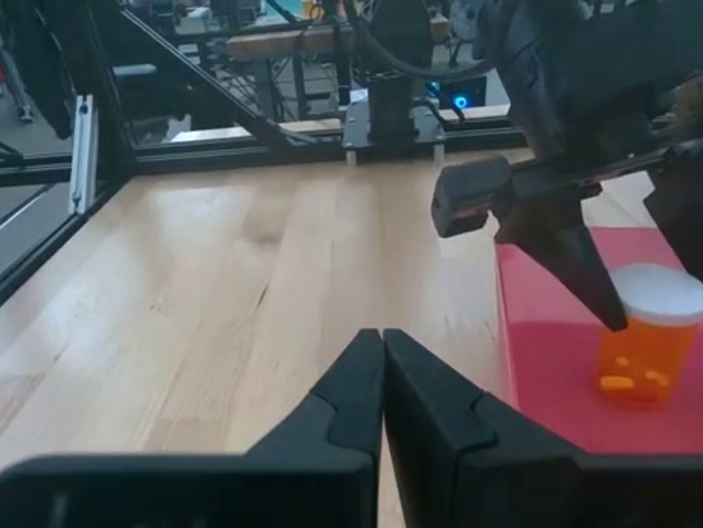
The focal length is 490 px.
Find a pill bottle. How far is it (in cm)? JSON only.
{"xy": [667, 299], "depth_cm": 23.7}
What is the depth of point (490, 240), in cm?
42.3
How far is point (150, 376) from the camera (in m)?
0.319
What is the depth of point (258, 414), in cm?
28.4
